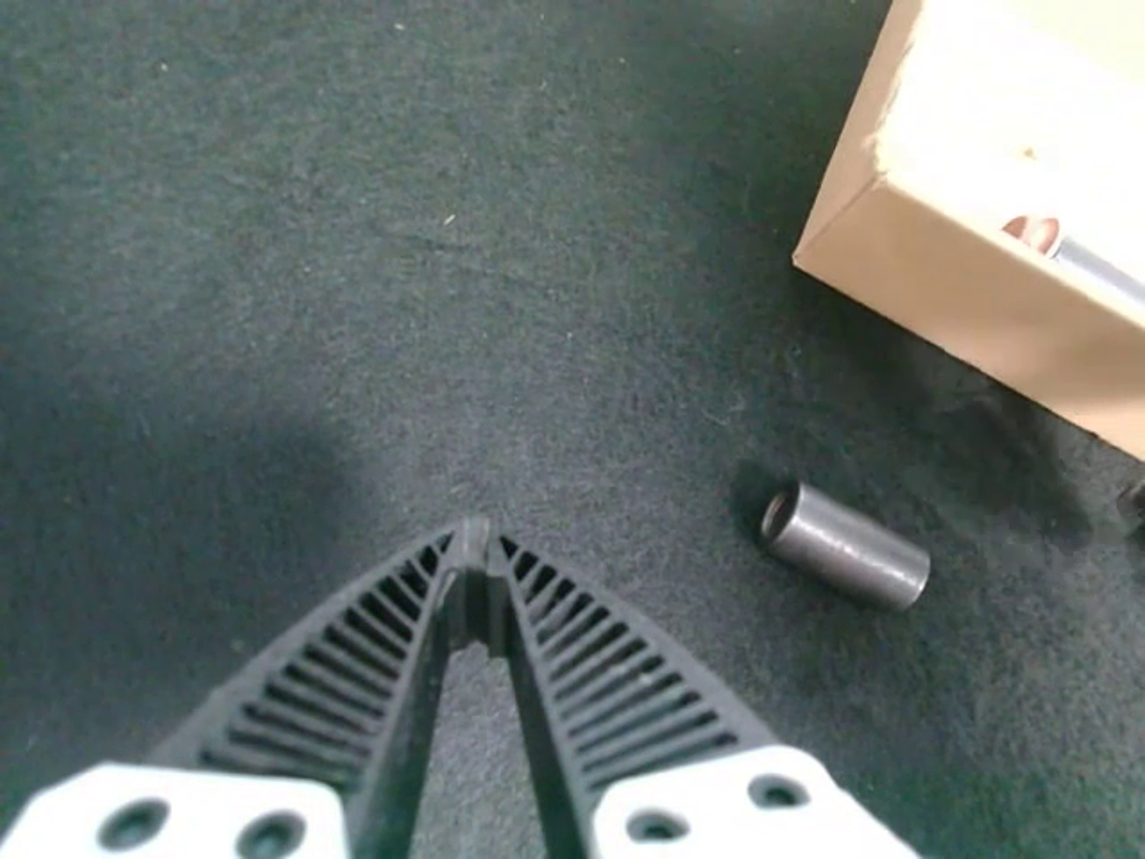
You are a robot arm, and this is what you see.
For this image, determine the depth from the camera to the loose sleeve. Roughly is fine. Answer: approx. 0.16 m
